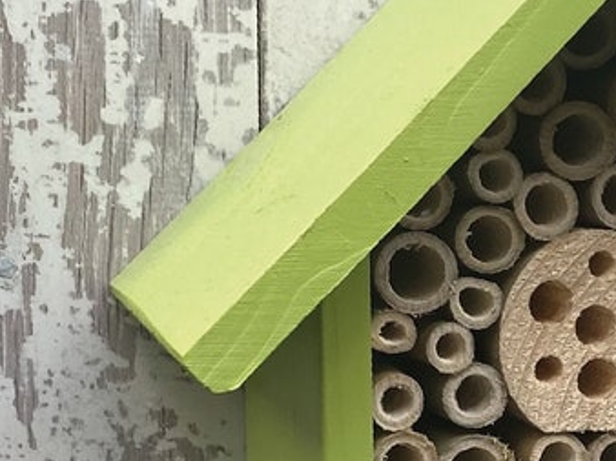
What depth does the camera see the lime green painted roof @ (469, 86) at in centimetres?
43 cm
